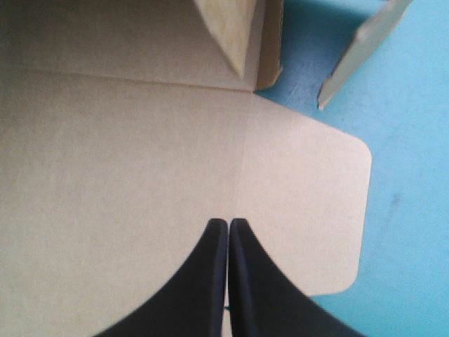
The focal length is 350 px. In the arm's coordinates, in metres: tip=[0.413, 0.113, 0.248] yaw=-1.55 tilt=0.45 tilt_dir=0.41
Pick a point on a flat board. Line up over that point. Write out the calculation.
Flat board: at (106, 176)
Spot straight below the gripper: (260, 202)
Offset right in the image ≈ -0.137 m
Offset up in the image ≈ 0.018 m
Image right, in the arm's axes = (cos(yaw), sin(yaw)) = (cos(-1.55), sin(-1.55)) = (0.021, -1.000)
Image up, in the arm's axes = (-sin(yaw), cos(yaw)) = (1.000, 0.021)
Move = offset right × image right + offset up × image up = -0.137 × (0.021, -1.000) + 0.018 × (1.000, 0.021) = (0.015, 0.137) m
New position = tip + move = (0.413, 0.113) + (0.015, 0.137) = (0.428, 0.250) m
Length of the move = √(0.015² + 0.137²) = 0.138 m
Lined up already (within 0.02 m)? 0.138 ≥ 0.02, so no
